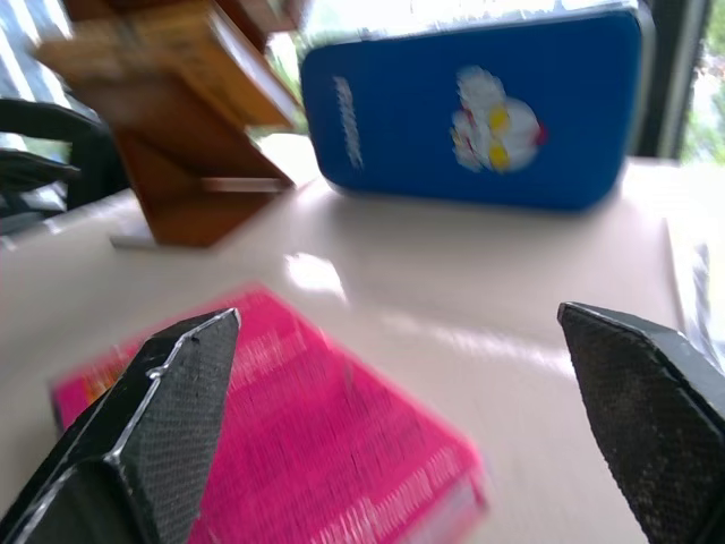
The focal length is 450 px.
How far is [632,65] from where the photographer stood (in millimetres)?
307

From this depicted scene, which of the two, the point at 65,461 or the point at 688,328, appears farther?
the point at 688,328

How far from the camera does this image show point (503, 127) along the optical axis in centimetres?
36.0

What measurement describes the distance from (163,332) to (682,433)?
8.4cm

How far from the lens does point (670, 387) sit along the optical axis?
6.6 cm

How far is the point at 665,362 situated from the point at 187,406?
76 millimetres

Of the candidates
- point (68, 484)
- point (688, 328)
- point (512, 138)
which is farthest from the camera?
point (512, 138)

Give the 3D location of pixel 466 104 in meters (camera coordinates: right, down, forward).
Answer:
(0.089, -0.135, 0.363)

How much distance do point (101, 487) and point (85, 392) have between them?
0.658 ft

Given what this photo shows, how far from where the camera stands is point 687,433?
62 mm

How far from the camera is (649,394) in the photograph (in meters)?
0.07

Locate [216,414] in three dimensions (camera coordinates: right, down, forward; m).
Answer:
(-0.027, 0.028, 0.087)

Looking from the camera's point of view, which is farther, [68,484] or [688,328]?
[688,328]

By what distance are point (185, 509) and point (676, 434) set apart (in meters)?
0.08

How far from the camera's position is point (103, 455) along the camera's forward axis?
56 mm

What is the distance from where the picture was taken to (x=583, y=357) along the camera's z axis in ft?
0.30

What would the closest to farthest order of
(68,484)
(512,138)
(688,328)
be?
(68,484), (688,328), (512,138)

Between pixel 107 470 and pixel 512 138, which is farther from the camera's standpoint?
pixel 512 138

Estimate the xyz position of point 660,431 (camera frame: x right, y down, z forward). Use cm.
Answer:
(4.7, 2.4, 6.7)

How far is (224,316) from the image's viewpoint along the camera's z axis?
0.10 metres

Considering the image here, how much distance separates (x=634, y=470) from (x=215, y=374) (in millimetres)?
77

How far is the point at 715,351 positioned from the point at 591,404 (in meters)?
0.20

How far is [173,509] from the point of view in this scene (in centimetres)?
6.7
